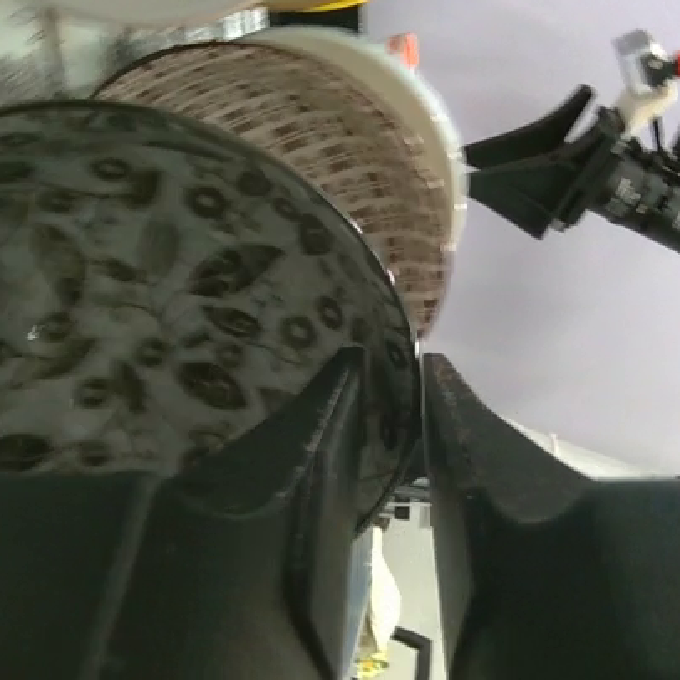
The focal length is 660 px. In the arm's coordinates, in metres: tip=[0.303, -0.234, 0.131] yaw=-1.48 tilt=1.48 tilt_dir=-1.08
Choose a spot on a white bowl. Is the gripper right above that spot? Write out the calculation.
White bowl: pixel (437, 139)
Going straight down, the gripper lands at: (12, 338)
Gap right in the picture ≈ 0.101 m
Gap up in the picture ≈ 0.025 m
Picture right, in the arm's axes = (cos(yaw), sin(yaw)) = (cos(-1.48), sin(-1.48)) = (0.091, -0.996)
Picture up, in the arm's axes = (-sin(yaw), cos(yaw)) = (0.996, 0.091)
Move = gap right × picture right + gap up × picture up = 0.101 × (0.091, -0.996) + 0.025 × (0.996, 0.091) = (0.034, -0.098) m
Target = tip + move = (0.303, -0.234) + (0.034, -0.098) = (0.337, -0.332) m
Length of the move = √(0.034² + (-0.098)²) = 0.104 m
Lined up (within 0.02 m)? 0.104 ≥ 0.02, so no
